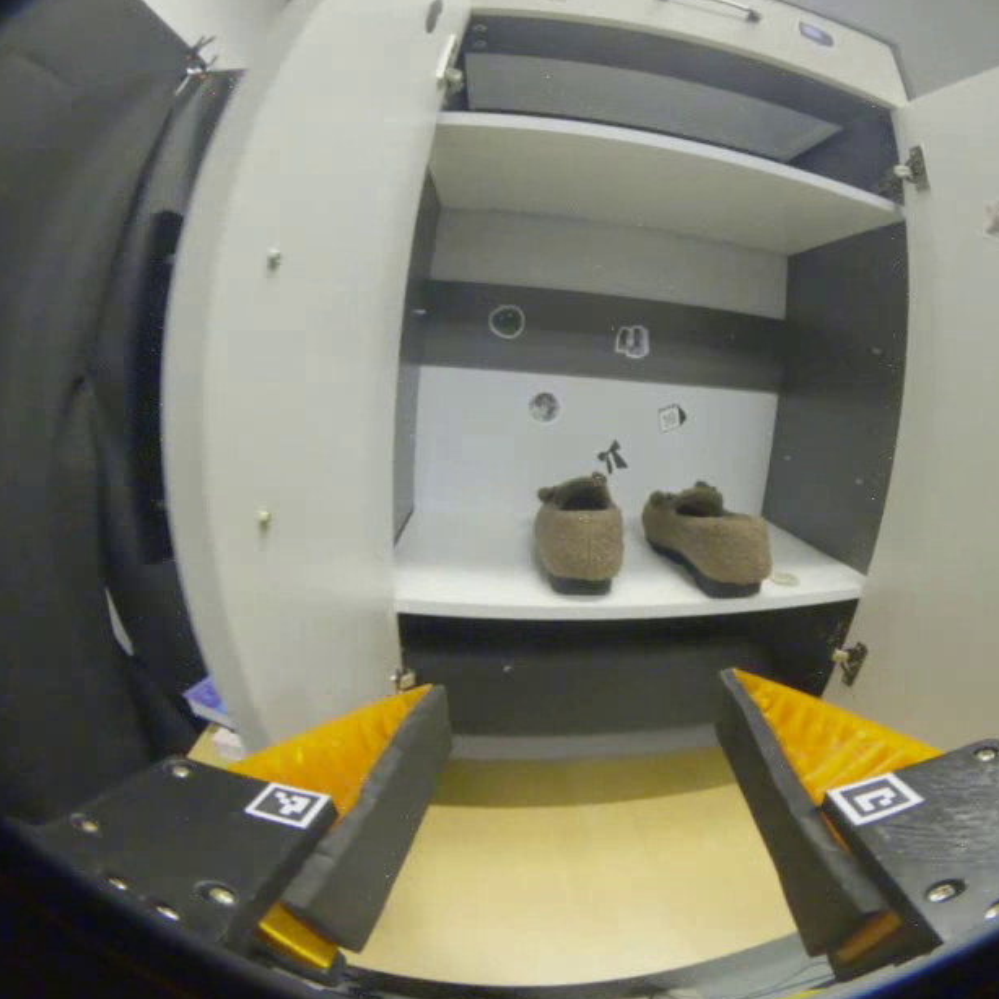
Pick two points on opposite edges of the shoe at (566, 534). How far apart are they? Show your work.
Real size: about 8.0 cm
Edges: (536, 534), (622, 534)
Size in the image = 622 - 536 = 86 px
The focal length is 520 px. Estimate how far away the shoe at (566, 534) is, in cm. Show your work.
Distance from the camera = focal length * real size / size in the image = 520 * 8.0 / 86 = 48.4 cm
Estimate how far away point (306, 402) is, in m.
0.203
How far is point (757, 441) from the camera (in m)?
0.763
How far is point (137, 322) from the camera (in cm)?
72.2
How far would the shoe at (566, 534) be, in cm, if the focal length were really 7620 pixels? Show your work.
Distance from the camera = focal length * real size / size in the image = 7620 * 8.0 / 86 = 708.8 cm
